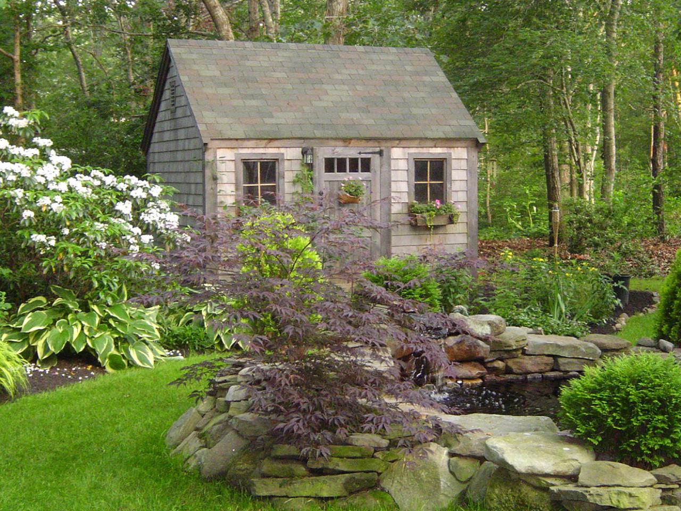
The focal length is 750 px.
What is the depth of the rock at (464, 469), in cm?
434.4
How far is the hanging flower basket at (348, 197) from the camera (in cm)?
1104.7
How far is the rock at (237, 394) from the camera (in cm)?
510.9
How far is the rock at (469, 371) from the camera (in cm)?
727.0
